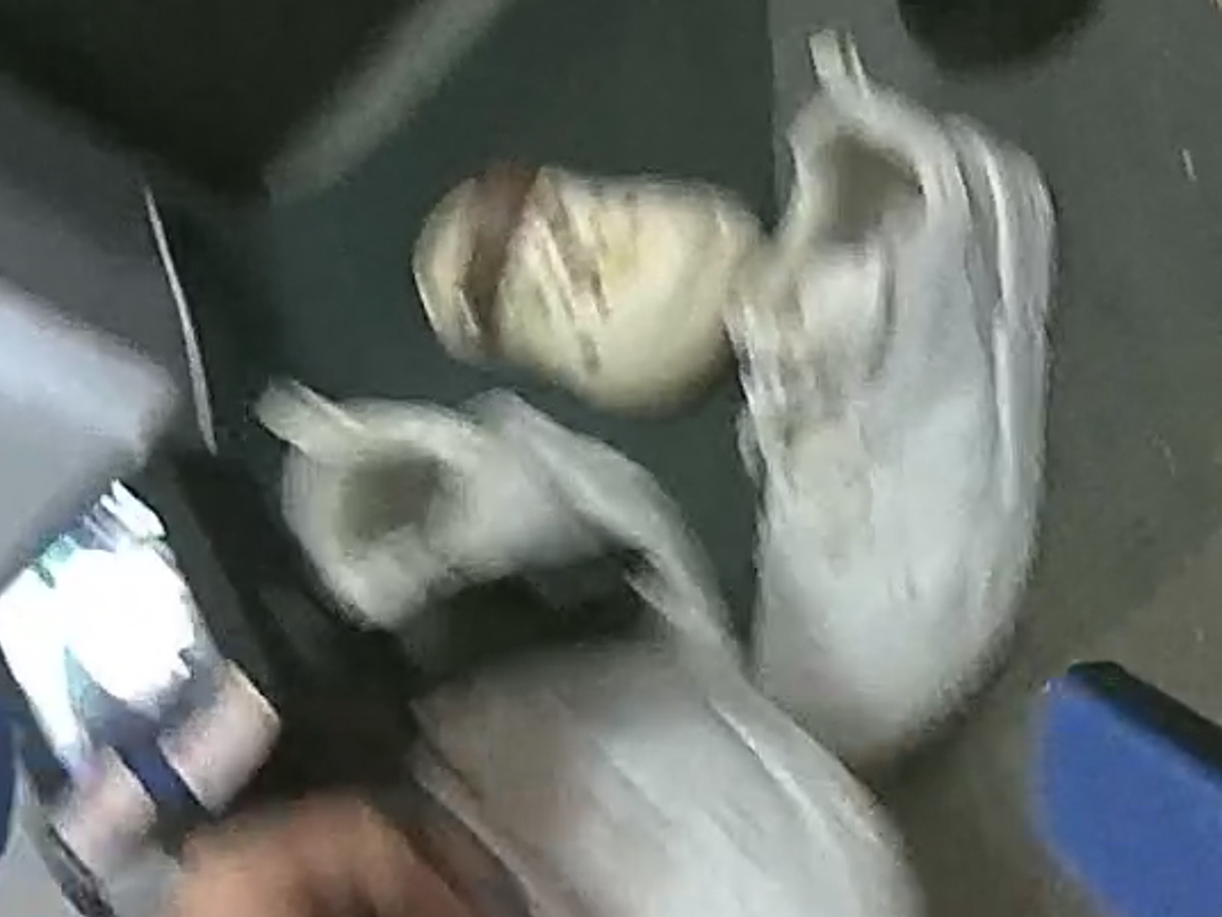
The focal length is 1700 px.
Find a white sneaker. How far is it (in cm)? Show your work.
Position in the image: (899, 425)
Opposite edges: (872, 772), (899, 93)
Apparent size = √((899 − 872)² + (772 − 93)²) = 680 px
Physical size ≈ 28.0 cm
Depth = focal length × physical size / apparent size = 1700 × 28.0 / 680 = 70.0 cm
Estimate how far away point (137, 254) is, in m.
1.106
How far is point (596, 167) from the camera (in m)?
1.017
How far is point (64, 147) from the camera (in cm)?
115.5
